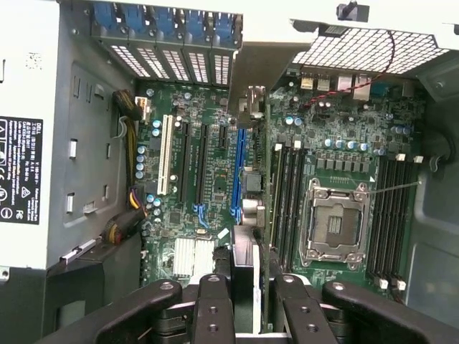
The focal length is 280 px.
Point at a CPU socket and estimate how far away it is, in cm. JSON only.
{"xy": [335, 223], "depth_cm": 32.1}
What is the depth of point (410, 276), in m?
0.322
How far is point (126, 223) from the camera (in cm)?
25.4
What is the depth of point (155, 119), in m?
0.311
